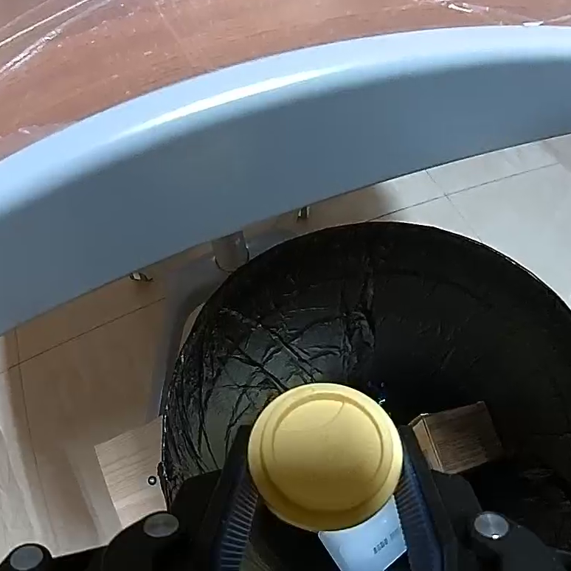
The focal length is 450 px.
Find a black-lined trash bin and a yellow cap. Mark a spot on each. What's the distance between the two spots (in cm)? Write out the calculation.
Black-lined trash bin: pixel (420, 316), depth ≈ 30.2 cm
Yellow cap: pixel (325, 450), depth ≈ 9.8 cm
Offset in the image plane ≈ 7.5 cm
Depth offset = 30.2 − 9.8 = 20.4 cm
Straight-line distance = √(offset in the image plane² + depth offset²) = √(7.5² + 20.4²) = 21.7 cm
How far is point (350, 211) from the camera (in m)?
1.067
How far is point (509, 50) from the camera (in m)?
0.085
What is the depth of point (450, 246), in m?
0.247
